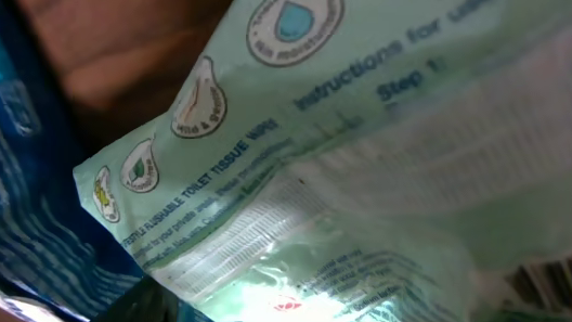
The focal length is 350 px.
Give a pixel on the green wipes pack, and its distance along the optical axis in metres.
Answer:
(367,182), 0.060 metres

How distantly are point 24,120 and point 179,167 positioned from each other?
56 millimetres

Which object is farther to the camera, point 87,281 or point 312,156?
point 87,281

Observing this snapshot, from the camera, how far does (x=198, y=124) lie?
63 millimetres

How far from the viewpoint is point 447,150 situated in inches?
2.13

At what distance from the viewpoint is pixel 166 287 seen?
3.08 inches

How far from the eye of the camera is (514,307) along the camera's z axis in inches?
2.27

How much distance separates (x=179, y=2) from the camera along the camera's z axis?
73 mm

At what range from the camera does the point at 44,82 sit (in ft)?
0.32

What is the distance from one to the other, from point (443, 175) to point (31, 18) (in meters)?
0.10

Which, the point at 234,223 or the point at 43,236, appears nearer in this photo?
the point at 234,223

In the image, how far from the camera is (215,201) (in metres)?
0.07

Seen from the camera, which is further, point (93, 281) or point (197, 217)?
point (93, 281)

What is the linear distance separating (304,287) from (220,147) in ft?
0.11

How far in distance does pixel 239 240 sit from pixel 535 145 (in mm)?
52

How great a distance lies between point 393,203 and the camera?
0.06 m

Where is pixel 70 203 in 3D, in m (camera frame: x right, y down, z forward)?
(-0.063, 0.012, 0.101)

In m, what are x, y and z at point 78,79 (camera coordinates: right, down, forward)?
(-0.058, -0.023, 0.095)
